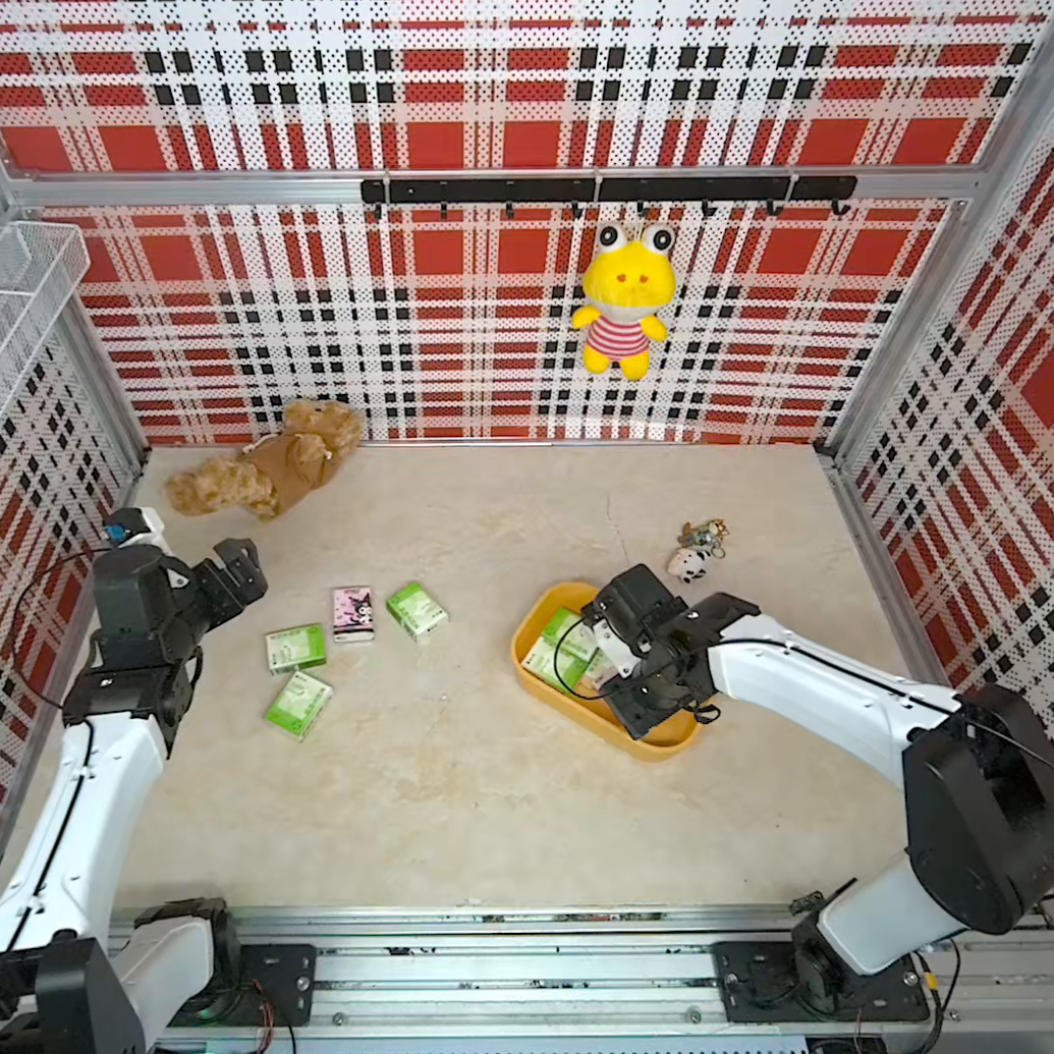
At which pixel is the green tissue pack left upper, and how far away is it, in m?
(298, 647), 0.973 m
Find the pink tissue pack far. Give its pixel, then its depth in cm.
(352, 608), 101.3 cm
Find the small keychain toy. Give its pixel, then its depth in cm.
(687, 561), 106.9 cm
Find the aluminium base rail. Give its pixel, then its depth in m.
(444, 1006), 0.744 m
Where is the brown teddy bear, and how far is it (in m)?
(315, 438), 1.069 m
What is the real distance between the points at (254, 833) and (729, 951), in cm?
52.7
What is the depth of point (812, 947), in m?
0.665
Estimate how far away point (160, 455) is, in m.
1.255
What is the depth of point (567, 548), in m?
1.106
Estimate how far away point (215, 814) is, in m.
0.866
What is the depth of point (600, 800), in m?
0.875
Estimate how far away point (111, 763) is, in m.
0.520
